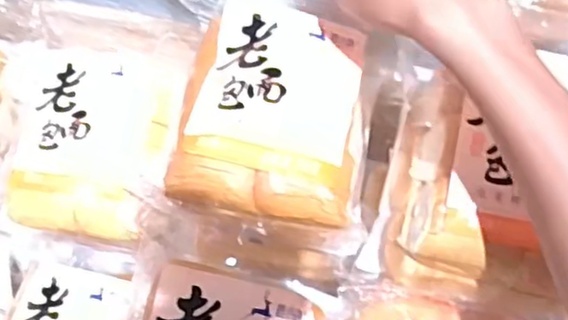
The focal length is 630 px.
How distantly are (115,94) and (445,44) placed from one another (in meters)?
0.337

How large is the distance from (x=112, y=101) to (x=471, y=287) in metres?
0.351

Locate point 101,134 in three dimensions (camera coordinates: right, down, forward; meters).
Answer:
(-0.168, -0.023, 0.574)

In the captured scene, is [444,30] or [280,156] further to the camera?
[280,156]

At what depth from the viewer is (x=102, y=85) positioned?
58.3cm

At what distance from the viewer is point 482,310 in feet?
1.542

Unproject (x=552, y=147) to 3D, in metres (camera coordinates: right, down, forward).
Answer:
(0.139, -0.006, 0.326)

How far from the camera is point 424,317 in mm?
516

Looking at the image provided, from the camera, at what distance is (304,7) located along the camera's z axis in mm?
545

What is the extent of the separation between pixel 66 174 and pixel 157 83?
11.8 cm

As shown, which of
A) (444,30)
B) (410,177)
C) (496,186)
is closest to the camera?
(444,30)

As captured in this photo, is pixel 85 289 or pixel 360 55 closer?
pixel 360 55

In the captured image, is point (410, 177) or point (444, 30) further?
point (410, 177)

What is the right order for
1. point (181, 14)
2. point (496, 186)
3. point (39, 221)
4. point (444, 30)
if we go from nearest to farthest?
point (444, 30), point (496, 186), point (39, 221), point (181, 14)

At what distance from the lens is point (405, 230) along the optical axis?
45.8cm

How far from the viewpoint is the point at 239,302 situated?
17.79 inches

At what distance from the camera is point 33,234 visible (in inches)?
25.60

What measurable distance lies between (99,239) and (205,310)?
17.1 cm

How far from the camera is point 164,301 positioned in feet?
1.489

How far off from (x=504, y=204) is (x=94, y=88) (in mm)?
376

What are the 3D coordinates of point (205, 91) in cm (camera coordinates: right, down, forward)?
(-5.8, -5.0, 46.3)

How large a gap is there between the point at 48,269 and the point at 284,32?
0.317 metres

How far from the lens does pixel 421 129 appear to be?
1.606 ft
